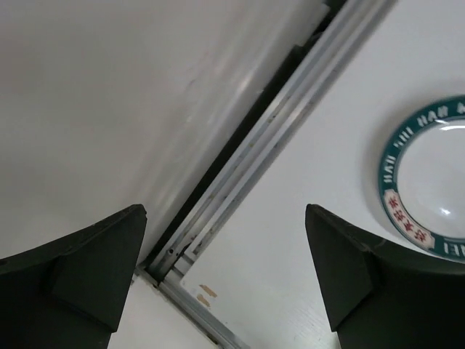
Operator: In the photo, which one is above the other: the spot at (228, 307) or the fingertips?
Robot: The fingertips
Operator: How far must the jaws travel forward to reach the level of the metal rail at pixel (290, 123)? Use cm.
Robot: Approximately 24.2 centimeters
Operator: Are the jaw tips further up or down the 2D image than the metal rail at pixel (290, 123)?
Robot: Down
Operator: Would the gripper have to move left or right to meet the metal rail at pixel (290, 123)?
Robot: Right
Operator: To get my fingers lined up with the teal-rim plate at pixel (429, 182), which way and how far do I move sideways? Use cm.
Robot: Right: 25.7 centimeters
